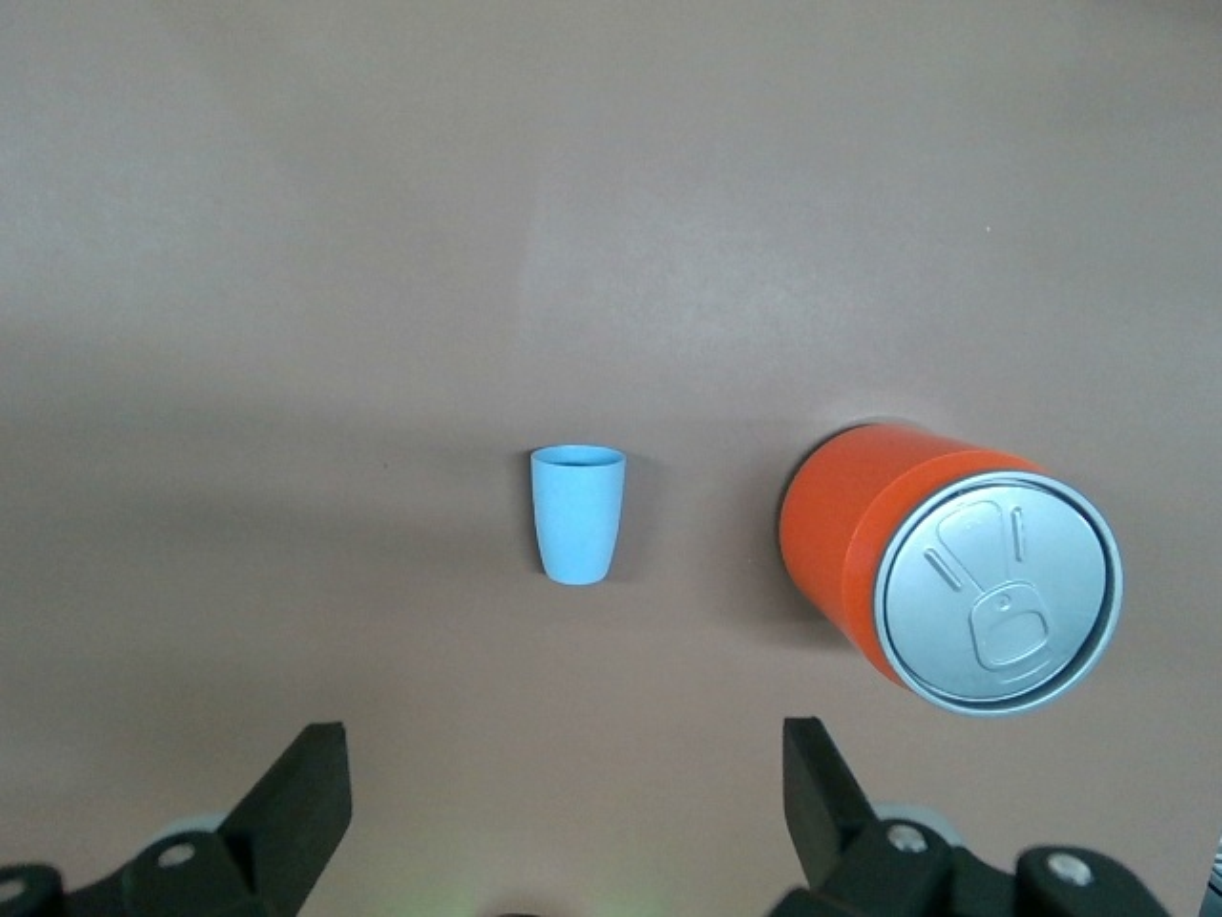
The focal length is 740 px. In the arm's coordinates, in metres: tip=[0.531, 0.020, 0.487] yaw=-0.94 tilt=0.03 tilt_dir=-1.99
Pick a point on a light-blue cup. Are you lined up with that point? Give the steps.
Light-blue cup: pixel (575, 478)
Where the gripper would land: (588, 447)
Gap right in the picture ≈ -0.010 m
Gap up in the picture ≈ -0.017 m
Picture right, in the arm's axes = (cos(yaw), sin(yaw)) = (cos(-0.94), sin(-0.94)) = (0.590, -0.808)
Picture up, in the arm's axes = (-sin(yaw), cos(yaw)) = (0.808, 0.590)
Move = gap right × picture right + gap up × picture up = -0.010 × (0.590, -0.808) + (-0.017) × (0.808, 0.590) = (-0.020, -0.002) m
New position = tip + move = (0.531, 0.020) + (-0.020, -0.002) = (0.511, 0.018) m
Length of the move = √((-0.020)² + (-0.002)²) = 0.02010 m
Lined up (within 0.02 m)? 0.02010 ≥ 0.02, so no
